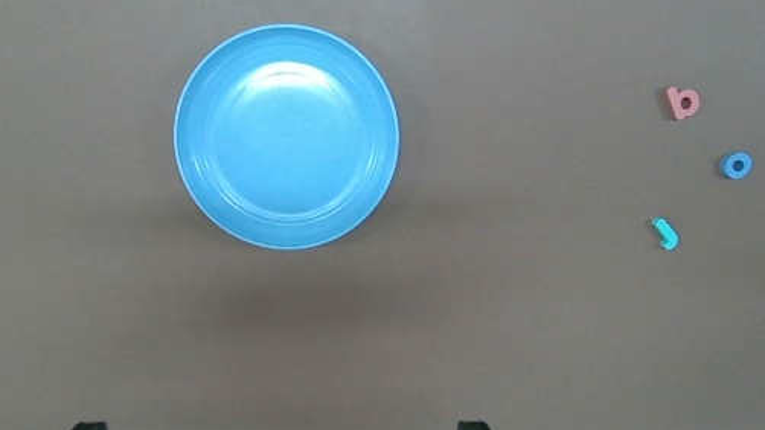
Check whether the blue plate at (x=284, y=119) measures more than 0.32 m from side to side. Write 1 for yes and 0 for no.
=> 0
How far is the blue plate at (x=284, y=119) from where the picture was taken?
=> Around 53.4 cm.
